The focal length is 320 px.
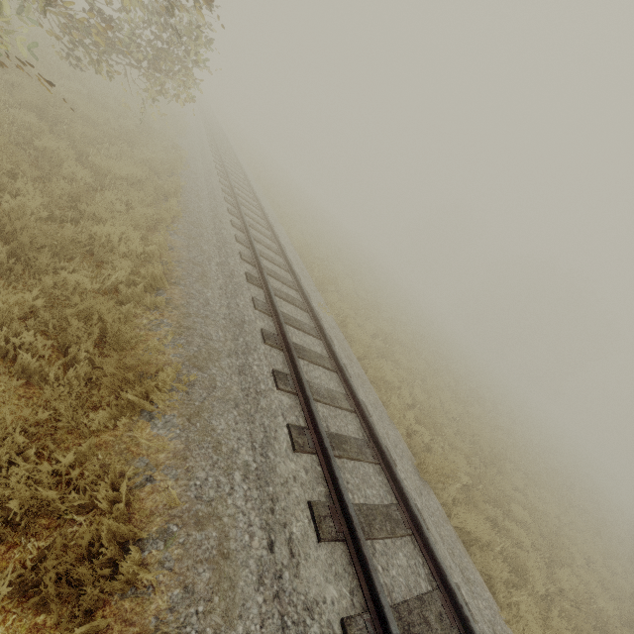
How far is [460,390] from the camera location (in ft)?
55.1

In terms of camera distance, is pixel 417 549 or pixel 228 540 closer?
pixel 228 540

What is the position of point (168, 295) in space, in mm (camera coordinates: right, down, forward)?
(-2580, -371, 5523)

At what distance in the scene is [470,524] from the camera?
6.27 m

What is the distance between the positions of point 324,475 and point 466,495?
5.49 metres

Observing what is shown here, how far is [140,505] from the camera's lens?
9.71 feet

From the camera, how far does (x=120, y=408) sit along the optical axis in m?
3.54

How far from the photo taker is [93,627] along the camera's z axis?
2223 millimetres

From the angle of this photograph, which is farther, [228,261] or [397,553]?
[228,261]

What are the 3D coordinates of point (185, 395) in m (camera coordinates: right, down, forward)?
(-1.65, 0.99, 3.99)

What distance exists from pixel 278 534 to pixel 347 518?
940 mm

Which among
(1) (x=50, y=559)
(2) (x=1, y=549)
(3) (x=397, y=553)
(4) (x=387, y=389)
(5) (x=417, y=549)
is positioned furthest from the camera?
(4) (x=387, y=389)

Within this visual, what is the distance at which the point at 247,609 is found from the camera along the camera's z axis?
8.88ft

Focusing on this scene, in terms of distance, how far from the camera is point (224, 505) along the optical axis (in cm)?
324

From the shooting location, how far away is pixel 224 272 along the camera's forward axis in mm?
7246

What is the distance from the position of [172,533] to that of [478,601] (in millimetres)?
4941

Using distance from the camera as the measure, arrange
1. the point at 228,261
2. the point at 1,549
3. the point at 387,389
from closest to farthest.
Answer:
the point at 1,549 → the point at 228,261 → the point at 387,389

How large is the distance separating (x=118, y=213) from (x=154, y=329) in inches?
129

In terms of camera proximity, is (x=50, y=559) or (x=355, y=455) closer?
(x=50, y=559)

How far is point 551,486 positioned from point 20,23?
2888cm

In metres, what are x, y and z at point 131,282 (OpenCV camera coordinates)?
(-3.18, -0.59, 5.43)
